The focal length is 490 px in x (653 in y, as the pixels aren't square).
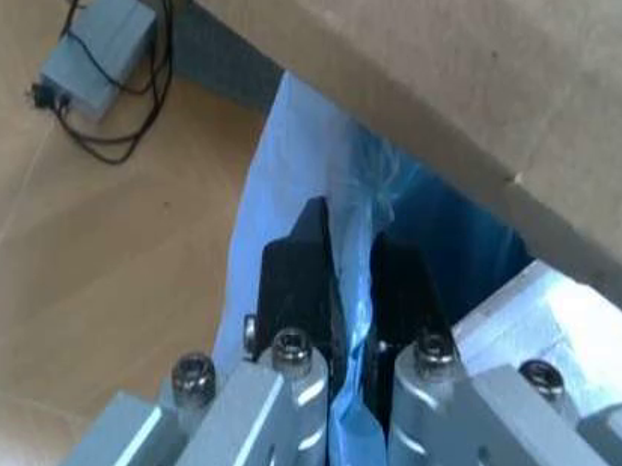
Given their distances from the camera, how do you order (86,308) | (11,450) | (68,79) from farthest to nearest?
(68,79) → (86,308) → (11,450)

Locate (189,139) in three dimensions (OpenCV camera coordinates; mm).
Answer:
(-266, -153, 1055)

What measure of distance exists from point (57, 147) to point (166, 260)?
0.933 feet

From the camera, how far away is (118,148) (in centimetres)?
99.6

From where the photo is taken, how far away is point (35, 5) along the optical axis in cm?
106.8

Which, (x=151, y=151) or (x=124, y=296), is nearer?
(x=124, y=296)

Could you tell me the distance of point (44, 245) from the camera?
34.46 inches

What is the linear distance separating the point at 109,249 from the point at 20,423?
266 mm

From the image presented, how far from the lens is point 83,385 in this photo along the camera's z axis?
0.803 m

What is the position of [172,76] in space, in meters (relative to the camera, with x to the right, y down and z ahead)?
(-0.318, -0.269, 1.105)

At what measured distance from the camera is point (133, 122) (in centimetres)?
103.0

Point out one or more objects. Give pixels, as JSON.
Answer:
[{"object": "blue bag", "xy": [321, 190]}]

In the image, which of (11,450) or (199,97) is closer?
(11,450)

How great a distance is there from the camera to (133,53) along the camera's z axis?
1.059 m

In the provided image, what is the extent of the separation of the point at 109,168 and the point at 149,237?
0.145 metres

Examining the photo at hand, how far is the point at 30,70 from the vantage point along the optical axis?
100.3 cm

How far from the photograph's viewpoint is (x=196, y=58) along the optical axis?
107.4 cm

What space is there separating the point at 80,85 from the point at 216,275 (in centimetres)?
41.1
